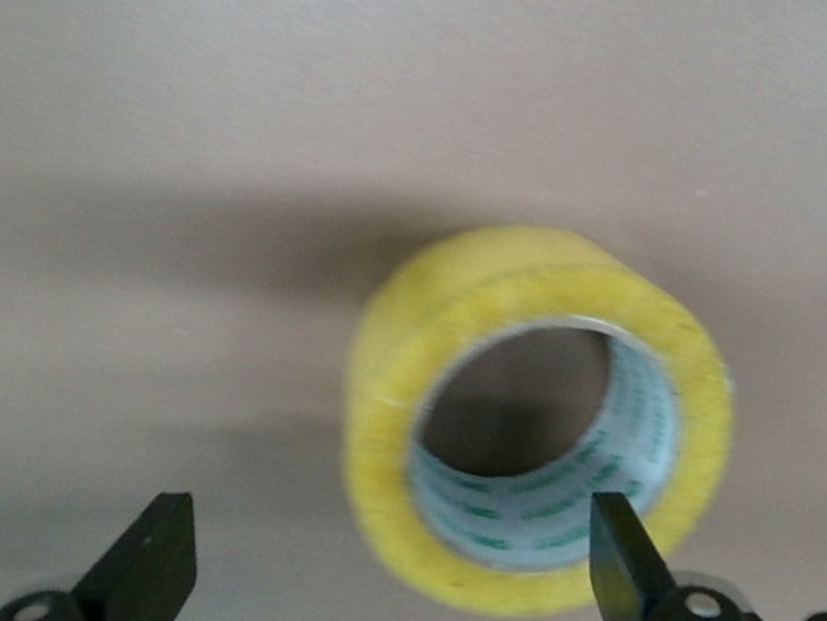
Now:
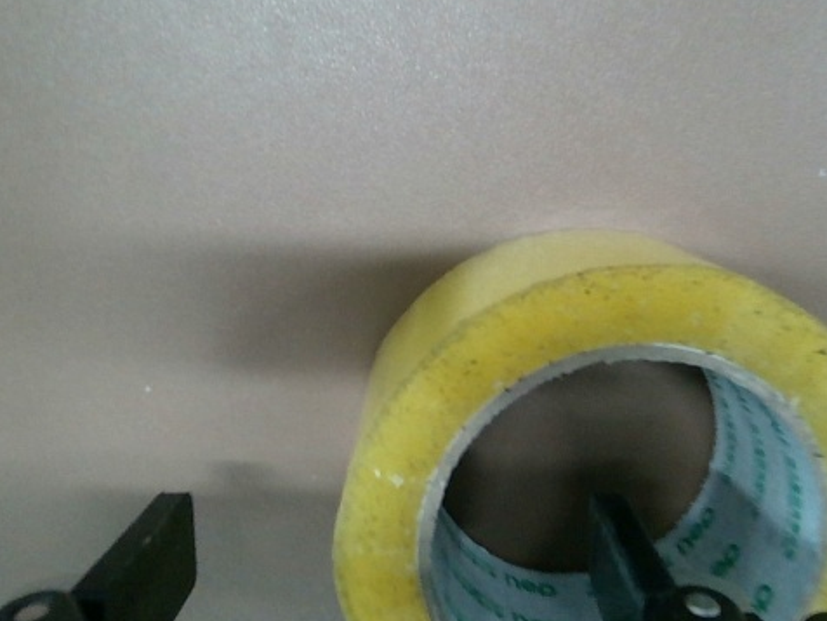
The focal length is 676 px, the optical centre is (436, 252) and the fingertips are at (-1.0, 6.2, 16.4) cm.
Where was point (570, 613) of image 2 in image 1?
[498, 502]
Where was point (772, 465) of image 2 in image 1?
[644, 399]
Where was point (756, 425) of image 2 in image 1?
[637, 372]
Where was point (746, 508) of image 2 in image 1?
[625, 430]
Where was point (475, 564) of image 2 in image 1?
[435, 468]
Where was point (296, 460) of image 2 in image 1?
[301, 376]
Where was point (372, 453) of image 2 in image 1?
[378, 384]
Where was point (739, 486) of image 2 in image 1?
[621, 414]
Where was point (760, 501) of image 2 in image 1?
[634, 425]
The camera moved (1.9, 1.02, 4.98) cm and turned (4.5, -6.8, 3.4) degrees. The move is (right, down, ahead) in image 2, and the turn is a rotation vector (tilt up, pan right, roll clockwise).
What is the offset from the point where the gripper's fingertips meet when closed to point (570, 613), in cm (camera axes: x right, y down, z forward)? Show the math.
Match in image 1: (498, 502)
Lens distortion: small
Without the rotation = (498, 502) rotated by (-4.5, 6.8, -3.4) degrees = (601, 563)
Shift in y = 563 - 613 = -50 px
Pixels from centre = 563 - 252 = 311 px
Depth = (focal length * move down - pixels from centre * move ahead) / shift = (676 * 1.02 - 311 * 4.98) / (-50) = (689.52 - 1548.78) / (-50) = -859.26 / (-50) = 17.2 cm
Right of the camera = (x - centre x) * depth / focal length = (570 - 436) * 17.2 / 676 = 3.4 cm
Down from the camera = (y - centre y) * depth / focal length = (613 - 252) * 17.2 / 676 = 9.2 cm
Offset = (right, down, depth) - fingertips = (3.4, 9.2, 17.2) - (-1.0, 6.2, 16.4) = (4.4, 3.0, 0.8) cm
Between the fingers? no
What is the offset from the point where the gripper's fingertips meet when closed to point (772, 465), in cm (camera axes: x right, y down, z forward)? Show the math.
Match in image 1: (644, 399)
Lens distortion: small
Without the rotation = (644, 399) rotated by (-4.5, 6.8, -3.4) degrees = (752, 448)
Shift in x = 752 - 772 = -20 px
Pixels from centre = 752 - 436 = 316 px
Depth = (focal length * move right - pixels from centre * move ahead) / shift = (676 * 1.9 - 316 * 4.98) / (-20) = (1284.4 - 1573.68) / (-20) = -289.28 / (-20) = 14.5 cm
Right of the camera = (x - centre x) * depth / focal length = (772 - 436) * 14.5 / 676 = 7.2 cm
Down from the camera = (y - centre y) * depth / focal length = (465 - 252) * 14.5 / 676 = 4.6 cm
Offset = (right, down, depth) - fingertips = (7.2, 4.6, 14.5) - (-1.0, 6.2, 16.4) = (8.2, -1.6, -1.9) cm
Between the fingers? no
